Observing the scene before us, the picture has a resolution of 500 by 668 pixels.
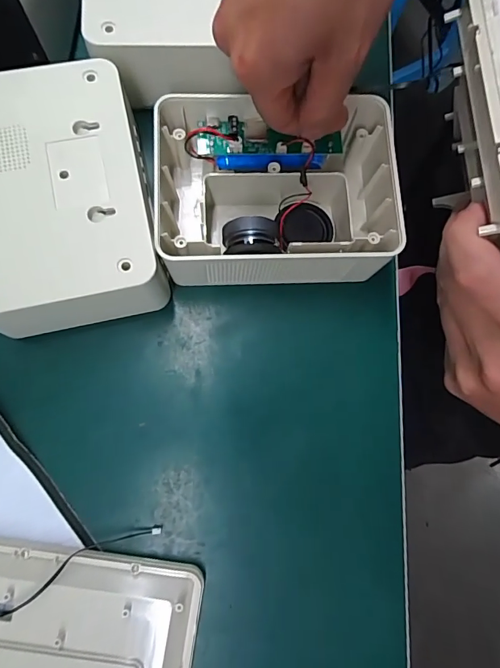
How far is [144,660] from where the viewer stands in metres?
0.215

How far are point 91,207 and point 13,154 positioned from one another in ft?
0.172

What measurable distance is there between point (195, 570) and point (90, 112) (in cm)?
26.2

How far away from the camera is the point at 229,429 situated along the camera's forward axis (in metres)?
0.263

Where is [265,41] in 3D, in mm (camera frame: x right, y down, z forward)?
(7, -128, 183)

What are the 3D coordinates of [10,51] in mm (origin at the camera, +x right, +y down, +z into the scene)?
(-145, -171, 255)

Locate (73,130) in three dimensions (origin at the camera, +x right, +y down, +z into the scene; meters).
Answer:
(-0.098, -0.112, 0.231)

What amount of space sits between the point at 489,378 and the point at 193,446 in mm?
166

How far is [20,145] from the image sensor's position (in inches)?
8.94

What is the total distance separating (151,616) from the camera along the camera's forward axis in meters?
0.219

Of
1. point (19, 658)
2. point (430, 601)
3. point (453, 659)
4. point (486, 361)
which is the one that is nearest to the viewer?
point (486, 361)

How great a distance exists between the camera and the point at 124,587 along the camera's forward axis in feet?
0.734

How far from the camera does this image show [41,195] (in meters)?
0.223

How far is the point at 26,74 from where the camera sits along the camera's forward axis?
236 mm

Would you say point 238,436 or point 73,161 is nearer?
point 73,161

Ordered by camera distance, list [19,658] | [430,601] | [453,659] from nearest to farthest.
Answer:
1. [19,658]
2. [453,659]
3. [430,601]

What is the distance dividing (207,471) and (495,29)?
10.24 inches

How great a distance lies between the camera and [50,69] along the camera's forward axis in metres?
0.237

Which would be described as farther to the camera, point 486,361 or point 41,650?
point 41,650

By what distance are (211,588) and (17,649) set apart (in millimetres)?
100

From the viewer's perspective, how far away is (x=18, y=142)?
0.228m

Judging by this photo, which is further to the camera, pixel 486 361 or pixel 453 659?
pixel 453 659

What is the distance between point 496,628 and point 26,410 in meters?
1.349
